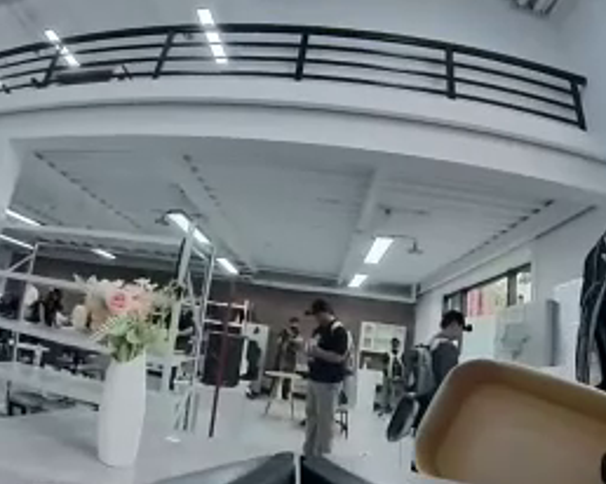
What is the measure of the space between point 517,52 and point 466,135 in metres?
1.628

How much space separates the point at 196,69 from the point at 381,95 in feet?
5.479

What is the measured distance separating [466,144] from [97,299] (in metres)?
2.541

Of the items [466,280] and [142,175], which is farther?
[466,280]

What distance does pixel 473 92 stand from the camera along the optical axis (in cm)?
282.9

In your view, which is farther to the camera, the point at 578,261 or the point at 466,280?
the point at 466,280

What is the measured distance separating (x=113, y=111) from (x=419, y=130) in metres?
2.354

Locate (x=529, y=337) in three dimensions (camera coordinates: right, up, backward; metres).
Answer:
(1.991, -0.792, -2.737)

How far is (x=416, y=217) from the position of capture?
13.209ft

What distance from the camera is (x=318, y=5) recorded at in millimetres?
3395

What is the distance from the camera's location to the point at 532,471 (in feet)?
0.706

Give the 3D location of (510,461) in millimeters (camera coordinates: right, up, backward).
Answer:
(168, -170, -227)

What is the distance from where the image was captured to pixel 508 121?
2.380 meters

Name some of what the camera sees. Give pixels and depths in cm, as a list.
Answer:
- container (532, 431): 22.9 cm

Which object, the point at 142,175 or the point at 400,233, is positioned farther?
the point at 400,233

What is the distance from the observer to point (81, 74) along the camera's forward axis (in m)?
3.085

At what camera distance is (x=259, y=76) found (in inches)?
114.48

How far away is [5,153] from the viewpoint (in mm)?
2627
